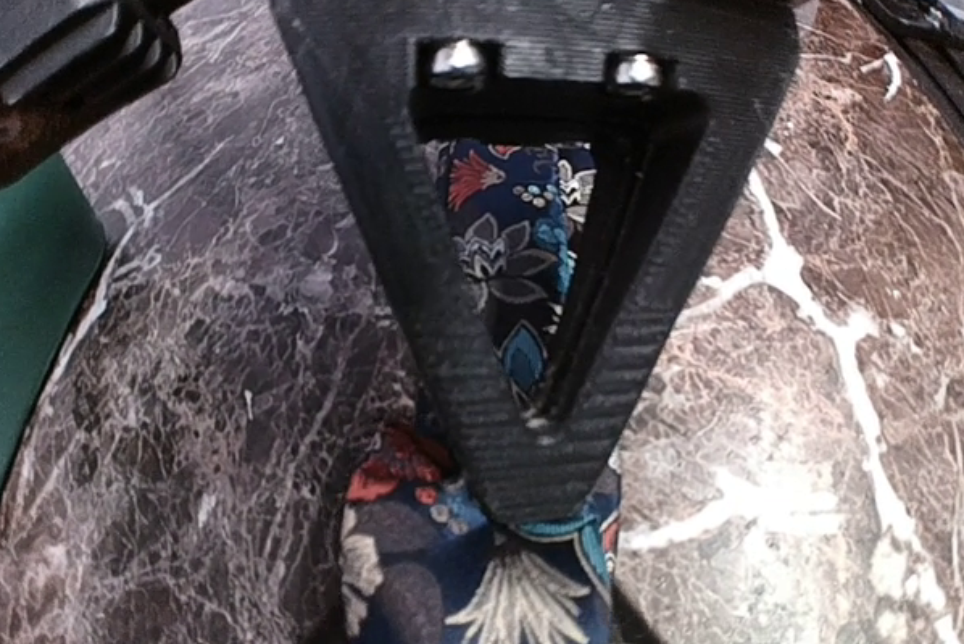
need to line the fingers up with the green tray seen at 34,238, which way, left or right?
left
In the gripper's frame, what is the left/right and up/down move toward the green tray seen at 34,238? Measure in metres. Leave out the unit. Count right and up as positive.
[-0.136, 0.049]
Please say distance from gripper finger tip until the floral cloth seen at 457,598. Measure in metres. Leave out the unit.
0.023
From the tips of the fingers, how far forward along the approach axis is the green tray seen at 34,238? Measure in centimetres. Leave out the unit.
6.6
